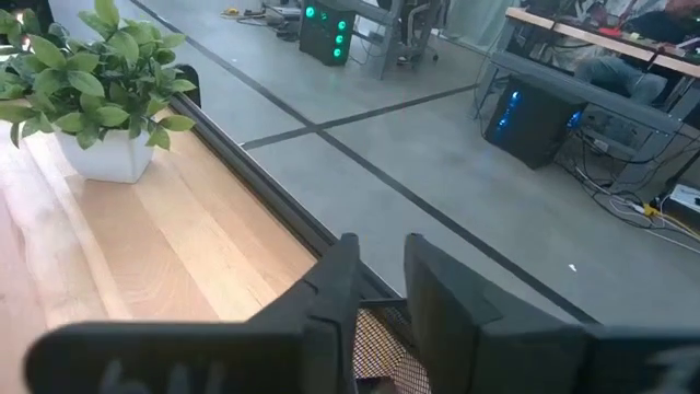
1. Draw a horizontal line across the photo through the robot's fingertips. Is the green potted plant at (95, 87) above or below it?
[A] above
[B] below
A
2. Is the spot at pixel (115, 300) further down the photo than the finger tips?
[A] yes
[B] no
A
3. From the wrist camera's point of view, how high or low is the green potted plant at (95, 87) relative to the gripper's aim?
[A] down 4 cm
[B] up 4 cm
B
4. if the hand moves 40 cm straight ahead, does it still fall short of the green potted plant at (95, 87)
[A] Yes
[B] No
B
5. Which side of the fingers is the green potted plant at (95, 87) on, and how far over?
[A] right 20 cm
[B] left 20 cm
B
